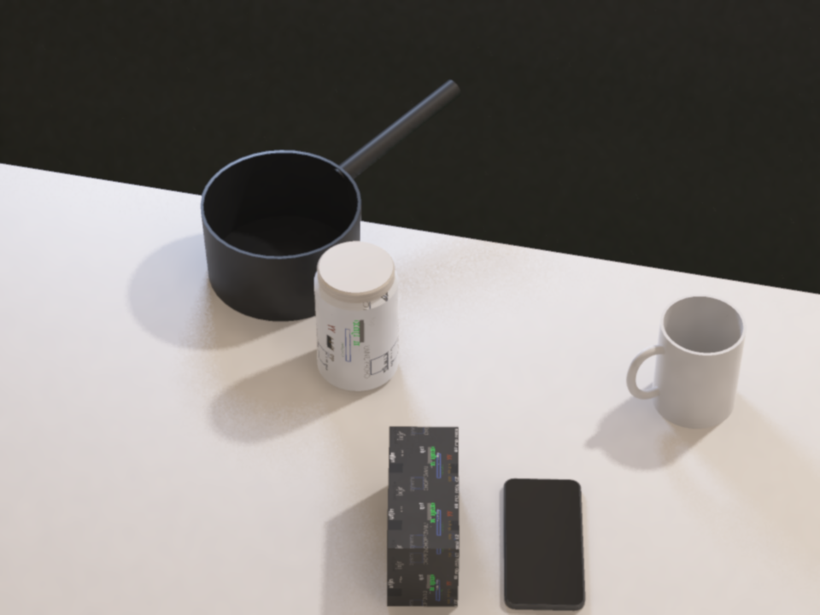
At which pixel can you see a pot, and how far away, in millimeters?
(290, 218), 2493 millimeters

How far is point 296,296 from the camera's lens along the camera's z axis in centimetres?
236.0

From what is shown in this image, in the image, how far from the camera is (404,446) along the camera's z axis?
2145mm

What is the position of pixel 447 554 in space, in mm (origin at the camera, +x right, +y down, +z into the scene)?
(34, 227, 2062)

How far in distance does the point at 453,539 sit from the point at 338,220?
1.709ft

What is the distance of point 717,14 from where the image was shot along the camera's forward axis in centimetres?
256.4

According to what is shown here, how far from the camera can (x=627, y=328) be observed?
7.806ft

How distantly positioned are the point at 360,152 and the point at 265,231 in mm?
144

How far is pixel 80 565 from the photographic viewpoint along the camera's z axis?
2.151 m

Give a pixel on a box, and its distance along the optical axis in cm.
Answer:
[423,517], 208.3 cm

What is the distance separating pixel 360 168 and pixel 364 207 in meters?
0.480

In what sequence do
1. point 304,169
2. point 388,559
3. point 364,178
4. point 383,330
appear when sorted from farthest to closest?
point 364,178, point 304,169, point 383,330, point 388,559

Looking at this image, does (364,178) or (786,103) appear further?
(364,178)

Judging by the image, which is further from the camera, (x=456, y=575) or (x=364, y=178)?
(x=364, y=178)

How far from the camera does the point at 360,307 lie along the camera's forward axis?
7.295ft

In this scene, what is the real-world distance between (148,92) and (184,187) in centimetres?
15.8

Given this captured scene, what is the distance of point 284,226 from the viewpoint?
8.148 feet

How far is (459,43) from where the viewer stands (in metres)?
2.678

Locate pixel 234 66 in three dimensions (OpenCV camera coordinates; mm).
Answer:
(-217, -299, 2784)
